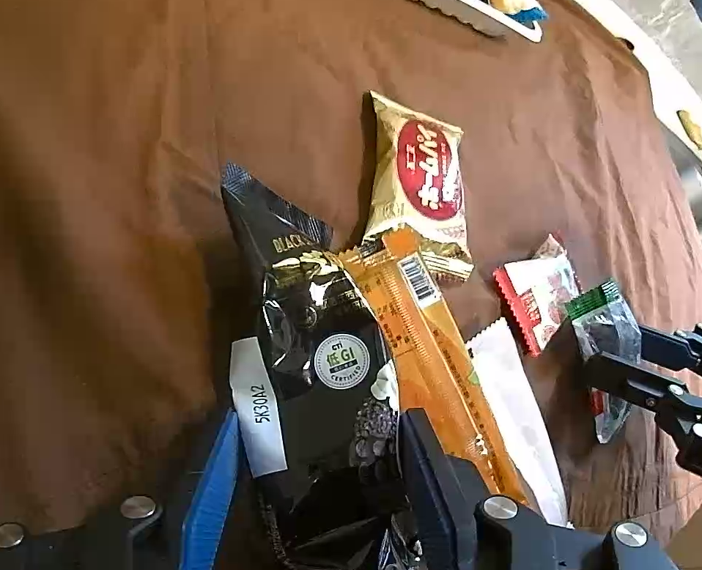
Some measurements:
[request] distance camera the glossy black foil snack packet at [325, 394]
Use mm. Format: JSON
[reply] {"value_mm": 111}
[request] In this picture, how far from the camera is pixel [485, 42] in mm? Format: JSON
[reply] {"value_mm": 291}
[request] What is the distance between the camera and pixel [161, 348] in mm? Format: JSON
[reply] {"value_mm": 128}
